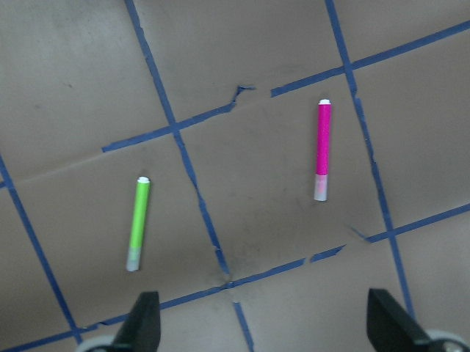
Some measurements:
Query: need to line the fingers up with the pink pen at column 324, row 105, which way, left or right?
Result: Right.
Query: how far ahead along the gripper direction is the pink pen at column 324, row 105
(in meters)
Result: 0.288 meters.
